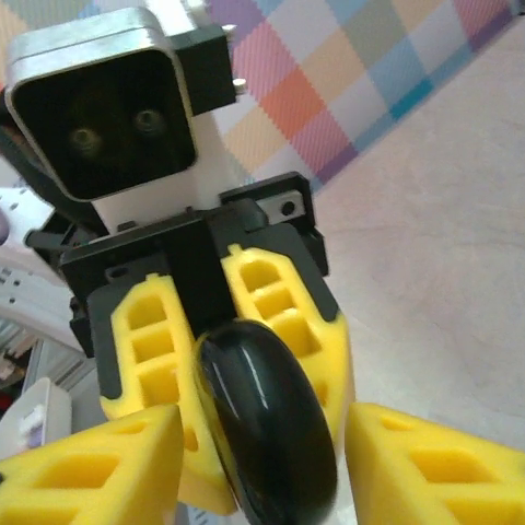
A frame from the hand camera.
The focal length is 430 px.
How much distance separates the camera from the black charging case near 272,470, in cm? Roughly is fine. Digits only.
8
